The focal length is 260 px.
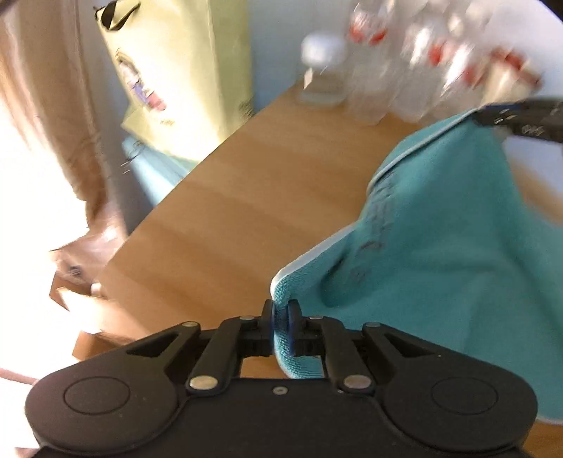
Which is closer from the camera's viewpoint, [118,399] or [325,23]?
[118,399]

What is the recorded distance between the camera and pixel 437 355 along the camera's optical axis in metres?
0.063

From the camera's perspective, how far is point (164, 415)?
43mm

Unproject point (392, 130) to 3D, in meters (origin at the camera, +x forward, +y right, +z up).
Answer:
(0.330, 0.161, 0.156)

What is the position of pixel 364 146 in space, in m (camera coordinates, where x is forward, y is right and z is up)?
(0.310, 0.107, 0.119)

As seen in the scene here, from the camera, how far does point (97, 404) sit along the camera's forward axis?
0.041 m

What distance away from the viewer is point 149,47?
253 mm

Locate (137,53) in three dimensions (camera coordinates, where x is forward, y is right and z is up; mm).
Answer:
(266, -205, 268)

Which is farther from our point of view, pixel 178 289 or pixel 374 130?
pixel 374 130

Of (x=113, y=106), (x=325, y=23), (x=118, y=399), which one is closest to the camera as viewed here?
(x=118, y=399)

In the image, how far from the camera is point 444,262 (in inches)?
7.61

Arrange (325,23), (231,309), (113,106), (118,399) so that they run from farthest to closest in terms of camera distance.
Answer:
(113,106)
(325,23)
(231,309)
(118,399)

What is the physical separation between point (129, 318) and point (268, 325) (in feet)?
0.578

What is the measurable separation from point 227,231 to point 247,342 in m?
0.169

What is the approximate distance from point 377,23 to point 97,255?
2.917 ft

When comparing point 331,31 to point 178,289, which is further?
point 331,31

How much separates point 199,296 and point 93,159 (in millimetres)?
584

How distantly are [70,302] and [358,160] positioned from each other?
0.813m

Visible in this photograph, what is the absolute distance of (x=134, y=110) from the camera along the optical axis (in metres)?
0.442

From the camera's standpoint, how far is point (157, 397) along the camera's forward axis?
0.159 feet

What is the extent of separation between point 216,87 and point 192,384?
337 mm

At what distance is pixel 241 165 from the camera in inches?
11.54

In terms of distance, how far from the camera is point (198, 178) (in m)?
0.285
